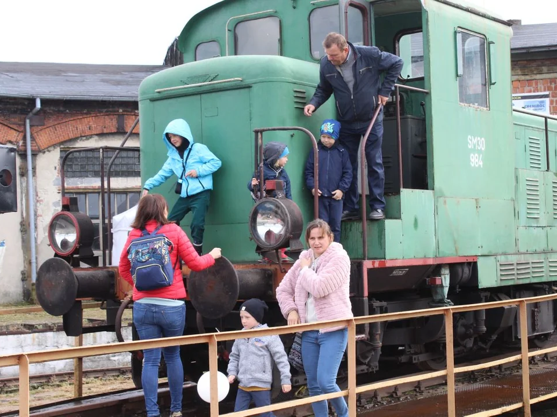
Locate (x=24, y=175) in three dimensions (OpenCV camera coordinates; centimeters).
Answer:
(-581, -76, 1870)

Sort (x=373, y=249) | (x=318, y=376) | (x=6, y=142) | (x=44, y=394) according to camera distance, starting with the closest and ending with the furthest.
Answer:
(x=318, y=376) → (x=373, y=249) → (x=44, y=394) → (x=6, y=142)

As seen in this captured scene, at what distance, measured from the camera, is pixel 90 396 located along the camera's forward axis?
7.49m

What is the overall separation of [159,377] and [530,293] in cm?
431

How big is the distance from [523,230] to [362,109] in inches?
108

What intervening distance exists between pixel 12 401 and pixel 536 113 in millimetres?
6953

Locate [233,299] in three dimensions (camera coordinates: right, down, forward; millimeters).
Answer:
(-316, 643, 5731)

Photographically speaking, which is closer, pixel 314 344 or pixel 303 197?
pixel 314 344

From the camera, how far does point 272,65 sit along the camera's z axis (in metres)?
6.76

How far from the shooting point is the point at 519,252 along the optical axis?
8.37 metres

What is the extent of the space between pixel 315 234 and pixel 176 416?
5.96 feet

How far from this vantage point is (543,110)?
65.3ft

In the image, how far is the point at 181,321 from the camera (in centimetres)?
589

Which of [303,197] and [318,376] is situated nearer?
[318,376]

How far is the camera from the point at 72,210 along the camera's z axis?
748cm

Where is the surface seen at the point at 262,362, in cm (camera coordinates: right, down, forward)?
(-11, 103, 544)

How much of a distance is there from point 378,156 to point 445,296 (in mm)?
1562

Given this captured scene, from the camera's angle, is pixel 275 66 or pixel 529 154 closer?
pixel 275 66

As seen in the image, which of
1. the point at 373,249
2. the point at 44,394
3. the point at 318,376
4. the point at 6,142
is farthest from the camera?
the point at 6,142

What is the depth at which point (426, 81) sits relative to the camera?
7316 millimetres

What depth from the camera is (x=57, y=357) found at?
3825 millimetres

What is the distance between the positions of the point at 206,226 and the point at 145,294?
1.43 m

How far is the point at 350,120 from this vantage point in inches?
271
